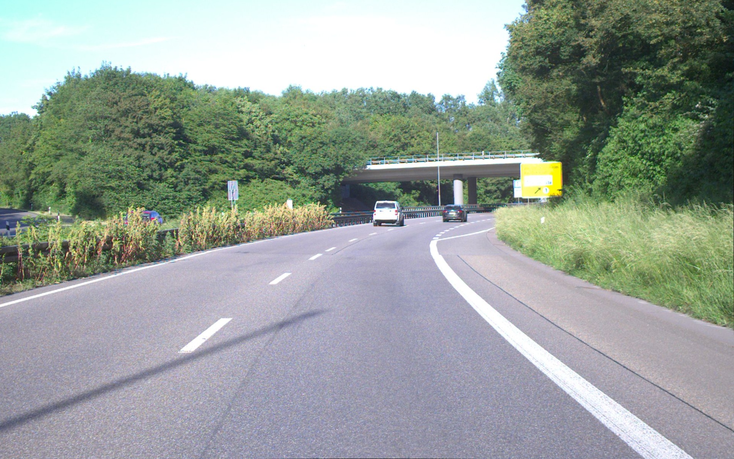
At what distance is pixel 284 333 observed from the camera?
15.7 m

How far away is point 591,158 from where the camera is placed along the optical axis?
67433 millimetres

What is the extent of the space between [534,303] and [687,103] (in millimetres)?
22933

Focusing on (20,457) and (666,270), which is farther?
(666,270)

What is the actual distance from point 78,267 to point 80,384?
662 inches

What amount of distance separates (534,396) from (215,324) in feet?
22.7

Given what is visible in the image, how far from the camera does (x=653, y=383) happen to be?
37.4 ft

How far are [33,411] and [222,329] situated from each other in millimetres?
6402

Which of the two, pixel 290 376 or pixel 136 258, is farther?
pixel 136 258

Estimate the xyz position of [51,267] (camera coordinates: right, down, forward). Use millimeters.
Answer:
(-6492, 891, 27164)

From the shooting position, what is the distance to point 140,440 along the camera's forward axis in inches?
338

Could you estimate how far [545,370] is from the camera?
12.3 m

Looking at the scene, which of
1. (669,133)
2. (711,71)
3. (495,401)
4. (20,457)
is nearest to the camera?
(20,457)

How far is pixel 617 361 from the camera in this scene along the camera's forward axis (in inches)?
514

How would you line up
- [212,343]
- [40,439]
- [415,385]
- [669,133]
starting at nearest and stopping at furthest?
[40,439], [415,385], [212,343], [669,133]

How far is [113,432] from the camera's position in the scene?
8.85 meters

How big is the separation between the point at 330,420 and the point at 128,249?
23.3 m

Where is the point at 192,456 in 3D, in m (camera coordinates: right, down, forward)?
(-1.05, 1.41, 8.01)

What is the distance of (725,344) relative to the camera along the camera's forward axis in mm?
14643

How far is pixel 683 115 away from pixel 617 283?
17573mm

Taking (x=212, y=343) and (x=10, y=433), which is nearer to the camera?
(x=10, y=433)

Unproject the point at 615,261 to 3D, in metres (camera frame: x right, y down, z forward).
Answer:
(5.08, 0.74, 26.48)

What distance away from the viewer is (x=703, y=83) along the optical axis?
3874cm
